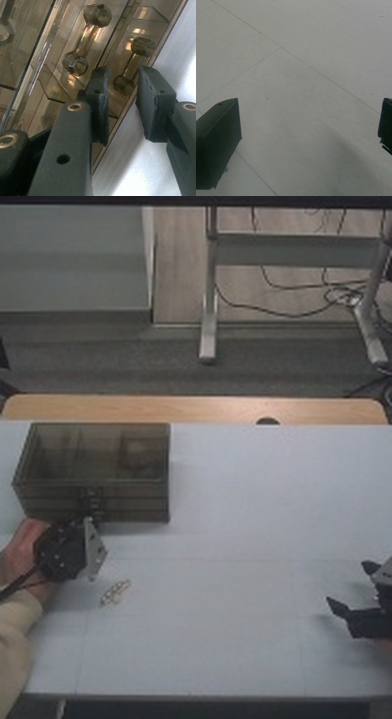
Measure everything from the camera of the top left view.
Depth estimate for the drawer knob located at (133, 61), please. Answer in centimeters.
Depth: 10.4 cm.
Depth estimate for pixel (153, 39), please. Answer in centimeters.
Depth: 10.4 cm.
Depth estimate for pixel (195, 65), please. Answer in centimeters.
Depth: 9.1 cm.
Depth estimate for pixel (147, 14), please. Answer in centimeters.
Depth: 9.8 cm.
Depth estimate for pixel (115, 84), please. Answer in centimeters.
Depth: 10.7 cm.
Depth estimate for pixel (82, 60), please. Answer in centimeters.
Depth: 8.4 cm.
